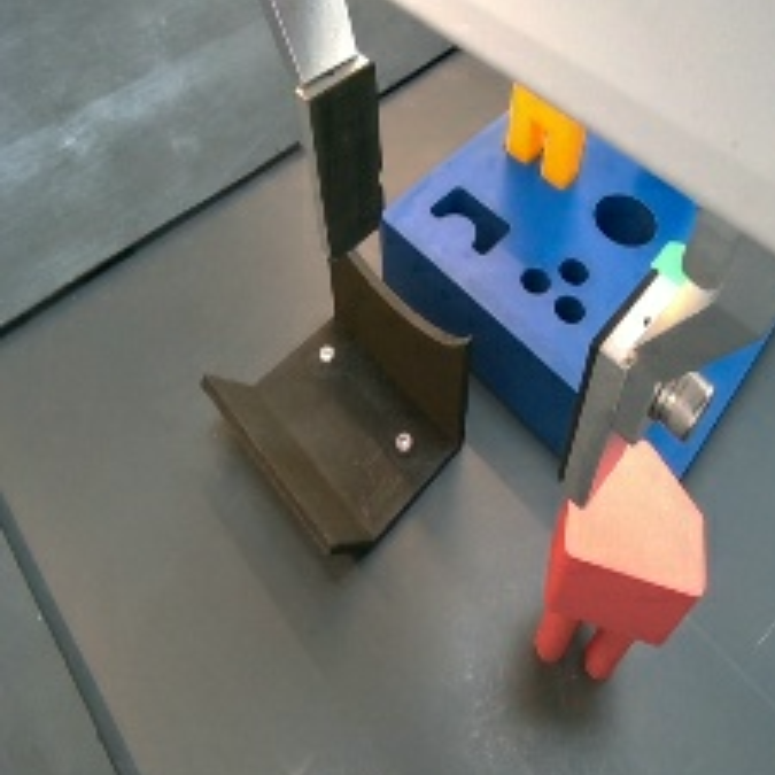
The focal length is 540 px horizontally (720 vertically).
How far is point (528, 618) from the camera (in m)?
0.293
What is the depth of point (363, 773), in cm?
25.7
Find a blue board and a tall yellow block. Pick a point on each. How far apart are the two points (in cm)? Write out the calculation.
Blue board: at (514, 263), depth ≈ 34.4 cm
Tall yellow block: at (539, 125), depth ≈ 37.8 cm
Offset across the image ≈ 8.5 cm
Depth offset = 37.8 - 34.4 = 3.4 cm
Total distance = sqrt(offset across the image^2 + depth offset^2) = sqrt(8.5^2 + 3.4^2) = 9.2 cm
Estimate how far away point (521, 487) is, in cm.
32.9
